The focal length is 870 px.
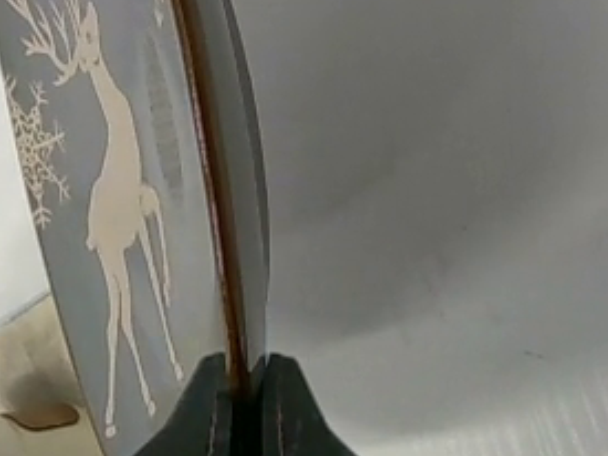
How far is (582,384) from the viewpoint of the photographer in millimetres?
218

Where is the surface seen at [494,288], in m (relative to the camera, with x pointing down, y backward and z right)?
(0.016, -0.231, 0.050)

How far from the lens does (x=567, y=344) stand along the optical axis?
219mm

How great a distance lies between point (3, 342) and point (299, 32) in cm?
21.8

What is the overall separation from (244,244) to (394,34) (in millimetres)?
147

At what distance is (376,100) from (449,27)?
3.0 cm

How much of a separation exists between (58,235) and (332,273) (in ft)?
0.278

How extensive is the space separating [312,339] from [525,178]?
3.61 inches

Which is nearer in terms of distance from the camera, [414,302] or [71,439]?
[414,302]

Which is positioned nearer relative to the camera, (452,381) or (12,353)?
(452,381)

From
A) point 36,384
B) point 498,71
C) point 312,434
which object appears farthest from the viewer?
point 36,384

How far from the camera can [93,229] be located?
0.751 ft

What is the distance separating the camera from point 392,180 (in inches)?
9.99

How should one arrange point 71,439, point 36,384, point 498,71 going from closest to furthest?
point 498,71, point 71,439, point 36,384

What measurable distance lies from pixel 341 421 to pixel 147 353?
0.279ft

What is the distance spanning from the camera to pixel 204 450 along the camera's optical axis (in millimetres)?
98

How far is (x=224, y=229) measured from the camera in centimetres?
12.1

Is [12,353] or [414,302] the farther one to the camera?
[12,353]

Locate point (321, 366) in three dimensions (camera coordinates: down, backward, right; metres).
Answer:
(0.045, -0.277, 0.005)

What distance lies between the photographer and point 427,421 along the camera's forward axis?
24.9 centimetres

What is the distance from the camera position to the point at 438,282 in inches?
9.56

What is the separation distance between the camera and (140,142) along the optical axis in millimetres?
193

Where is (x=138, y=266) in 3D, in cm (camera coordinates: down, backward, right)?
(0.9, -20.7, -4.0)
